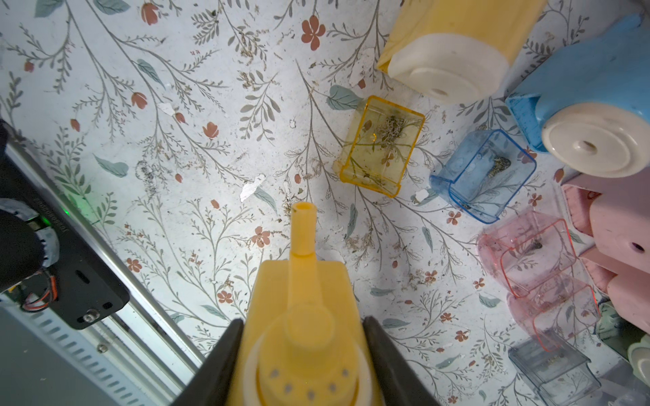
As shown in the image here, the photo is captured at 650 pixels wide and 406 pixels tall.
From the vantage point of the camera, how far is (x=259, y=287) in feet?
0.293

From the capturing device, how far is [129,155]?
0.189 m

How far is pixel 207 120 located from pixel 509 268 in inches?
12.56

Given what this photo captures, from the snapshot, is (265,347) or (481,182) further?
(481,182)

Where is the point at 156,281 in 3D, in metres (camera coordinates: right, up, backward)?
(-0.152, -0.076, -0.227)

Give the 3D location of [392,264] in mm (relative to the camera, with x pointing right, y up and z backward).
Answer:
(84, -61, -229)

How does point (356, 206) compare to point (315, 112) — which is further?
point (356, 206)

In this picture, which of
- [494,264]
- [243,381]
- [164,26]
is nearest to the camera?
[243,381]

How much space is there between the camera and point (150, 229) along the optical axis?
210mm

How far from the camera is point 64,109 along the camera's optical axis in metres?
0.177

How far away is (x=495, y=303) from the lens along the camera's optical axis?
0.813 ft

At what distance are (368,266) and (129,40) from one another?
0.864 ft

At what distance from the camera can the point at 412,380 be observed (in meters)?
0.063

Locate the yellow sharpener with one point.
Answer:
[302, 316]

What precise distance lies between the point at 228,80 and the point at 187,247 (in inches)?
5.73

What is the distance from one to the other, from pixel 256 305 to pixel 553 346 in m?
0.354

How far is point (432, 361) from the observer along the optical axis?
273 mm

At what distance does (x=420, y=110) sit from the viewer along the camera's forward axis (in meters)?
0.185
